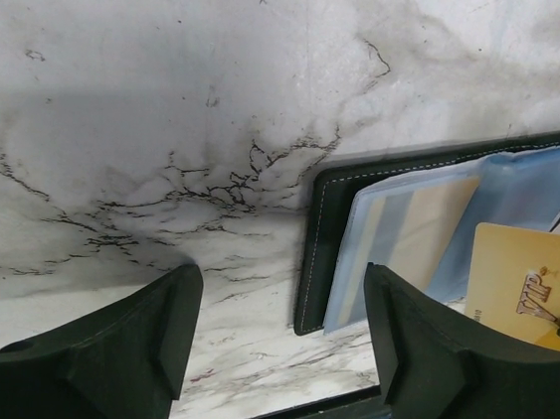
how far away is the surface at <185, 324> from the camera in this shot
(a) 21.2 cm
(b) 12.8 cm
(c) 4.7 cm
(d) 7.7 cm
(b)

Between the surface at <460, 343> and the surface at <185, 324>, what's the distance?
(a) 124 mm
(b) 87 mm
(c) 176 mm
(b)

